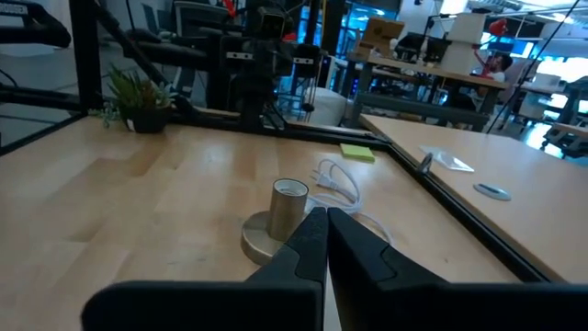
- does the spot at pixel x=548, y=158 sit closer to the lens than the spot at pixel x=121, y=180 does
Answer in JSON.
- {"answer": false}
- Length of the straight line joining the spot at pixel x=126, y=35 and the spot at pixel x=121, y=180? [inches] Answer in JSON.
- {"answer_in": 15.5}
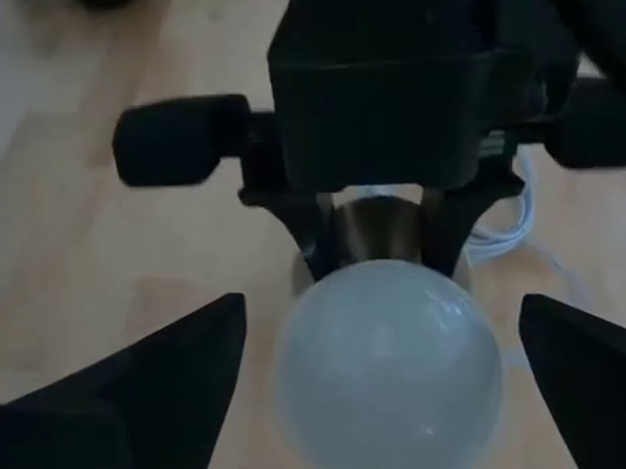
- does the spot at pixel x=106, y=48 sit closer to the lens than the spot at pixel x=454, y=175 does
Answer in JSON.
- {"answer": false}
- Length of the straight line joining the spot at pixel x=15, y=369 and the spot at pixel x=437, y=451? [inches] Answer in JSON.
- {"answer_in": 11.1}
